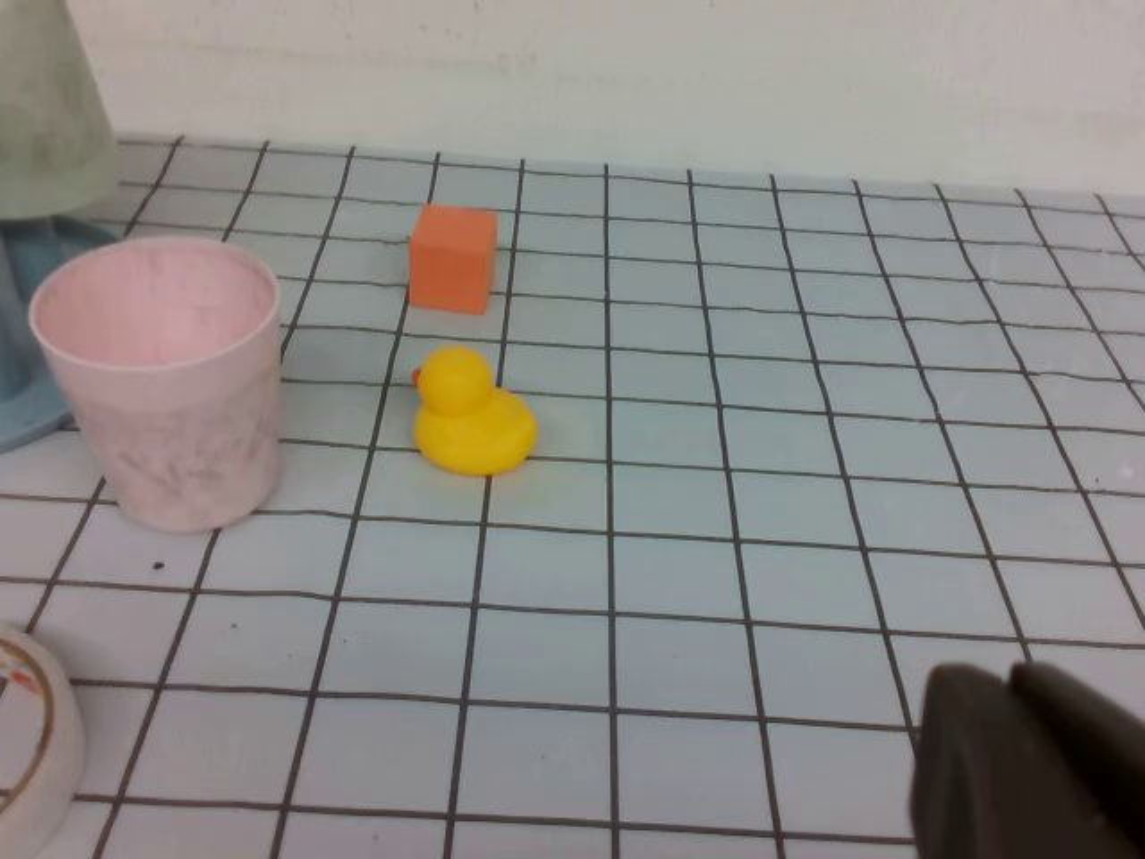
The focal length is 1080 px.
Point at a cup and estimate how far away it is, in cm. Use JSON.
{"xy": [156, 330], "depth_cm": 37.7}
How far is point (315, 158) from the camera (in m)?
0.557
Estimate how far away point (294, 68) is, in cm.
54.3
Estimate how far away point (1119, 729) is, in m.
0.095
